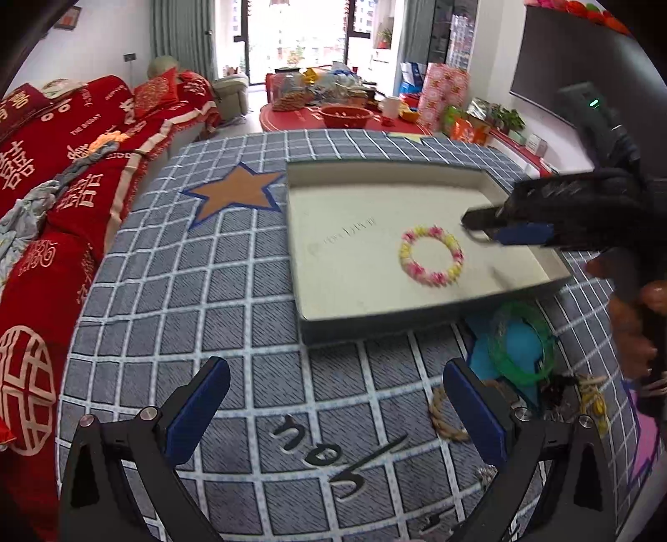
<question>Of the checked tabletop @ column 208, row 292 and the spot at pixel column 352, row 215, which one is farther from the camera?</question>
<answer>The spot at pixel column 352, row 215.</answer>
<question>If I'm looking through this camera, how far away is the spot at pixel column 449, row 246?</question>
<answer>0.24 m.</answer>
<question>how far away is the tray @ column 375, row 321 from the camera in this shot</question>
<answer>0.16 m.</answer>
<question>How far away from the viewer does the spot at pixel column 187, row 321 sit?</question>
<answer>0.18 m.</answer>
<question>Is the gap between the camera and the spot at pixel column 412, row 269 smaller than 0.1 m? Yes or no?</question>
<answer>No.</answer>
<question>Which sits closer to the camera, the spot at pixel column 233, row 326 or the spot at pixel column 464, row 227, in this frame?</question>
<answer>The spot at pixel column 233, row 326.</answer>
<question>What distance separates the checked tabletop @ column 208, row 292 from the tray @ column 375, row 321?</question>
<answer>0.14 m.</answer>
